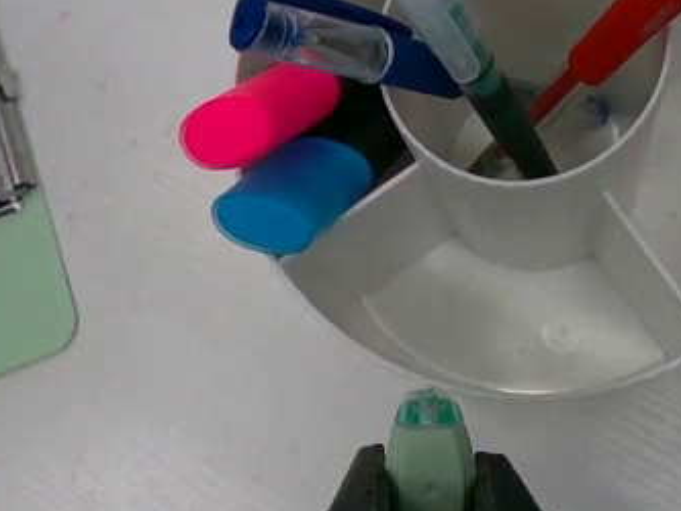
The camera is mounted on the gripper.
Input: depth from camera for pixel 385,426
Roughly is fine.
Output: 11 inches from the camera.
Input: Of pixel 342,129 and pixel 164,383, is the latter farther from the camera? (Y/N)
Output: Y
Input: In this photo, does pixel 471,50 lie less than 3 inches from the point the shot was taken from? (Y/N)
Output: N
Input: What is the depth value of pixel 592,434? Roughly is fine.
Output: I'd estimate 10 inches.
